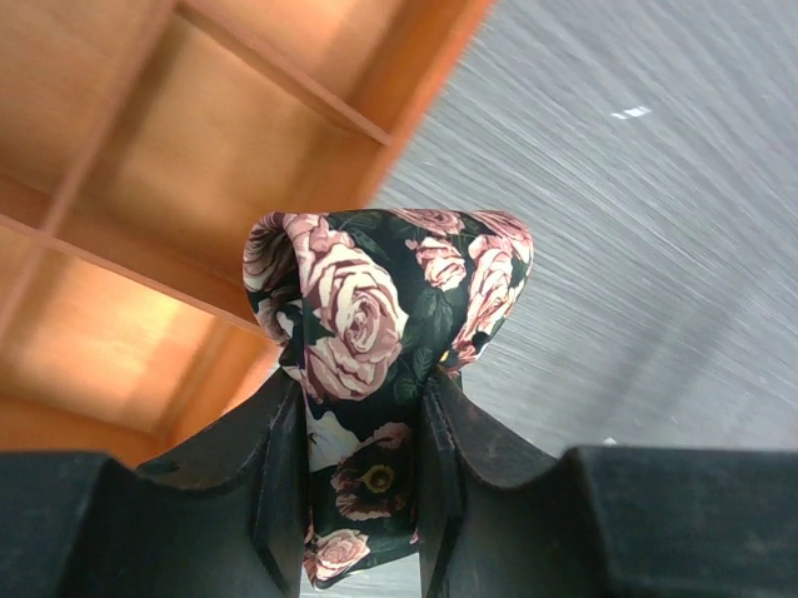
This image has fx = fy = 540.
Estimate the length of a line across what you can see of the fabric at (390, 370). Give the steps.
Actual size ~ 8.2 cm
Opposite edges: (386, 211), (396, 557)
Apparent size = sqrt((396 - 386)**2 + (557 - 211)**2) = 346 px
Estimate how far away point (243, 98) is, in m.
0.212
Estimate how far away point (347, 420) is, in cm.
11.3
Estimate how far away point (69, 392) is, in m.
0.227
